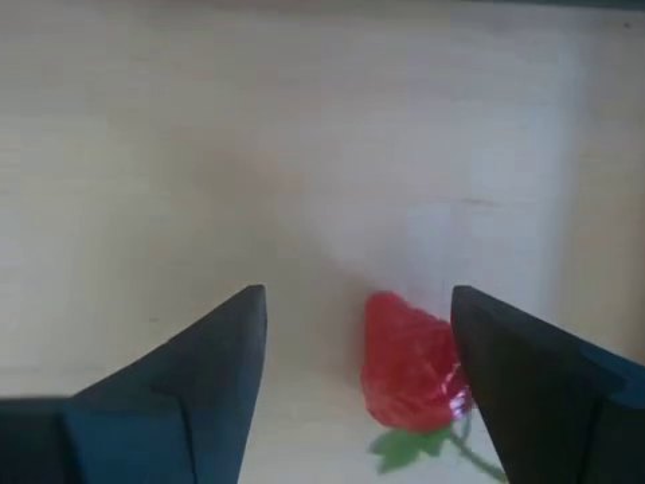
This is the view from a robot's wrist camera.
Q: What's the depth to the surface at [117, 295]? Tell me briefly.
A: 11.7 cm from the camera.
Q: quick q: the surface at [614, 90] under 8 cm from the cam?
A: no
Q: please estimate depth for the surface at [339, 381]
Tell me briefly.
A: Maybe 12.8 cm.
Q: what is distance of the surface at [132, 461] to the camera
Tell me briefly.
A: Roughly 5.0 cm.
